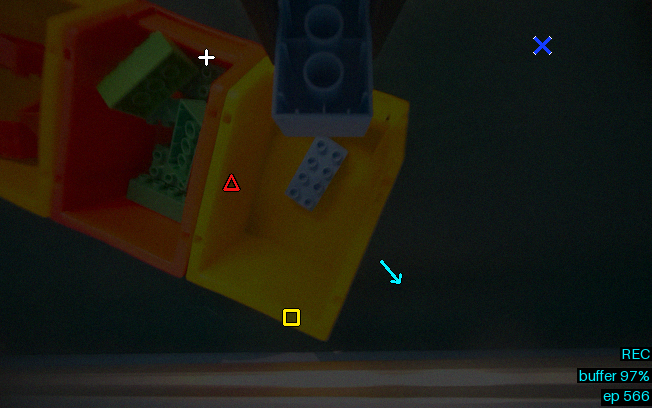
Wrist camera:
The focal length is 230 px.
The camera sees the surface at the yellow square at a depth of 180 millimetres.
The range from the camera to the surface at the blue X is 193 millimetres.
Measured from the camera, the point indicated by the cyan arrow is 243 millimetres away.
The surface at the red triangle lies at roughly 180 millimetres from the camera.
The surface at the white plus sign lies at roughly 191 millimetres from the camera.
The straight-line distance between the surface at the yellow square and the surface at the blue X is 295 millimetres.
